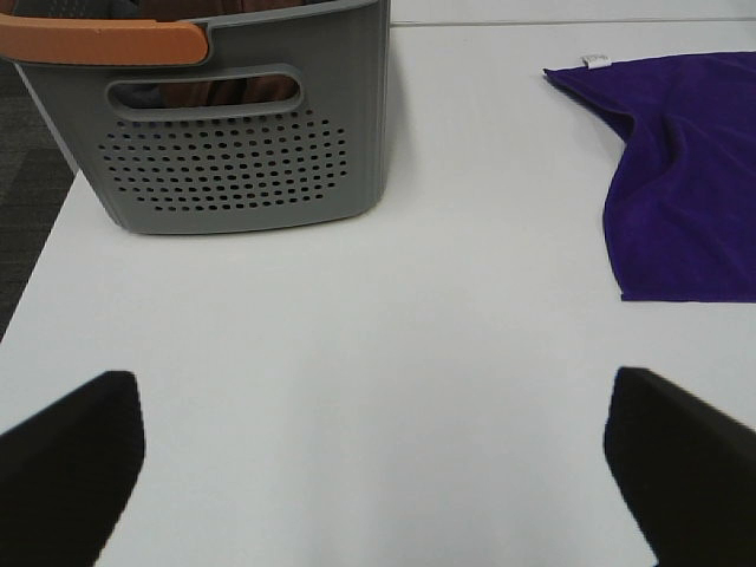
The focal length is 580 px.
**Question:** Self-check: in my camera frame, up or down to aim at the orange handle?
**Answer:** Up.

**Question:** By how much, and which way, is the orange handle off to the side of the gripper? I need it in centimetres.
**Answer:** Left 19.1 cm.

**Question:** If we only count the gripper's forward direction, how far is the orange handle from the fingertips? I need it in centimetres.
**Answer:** About 25.6 cm.

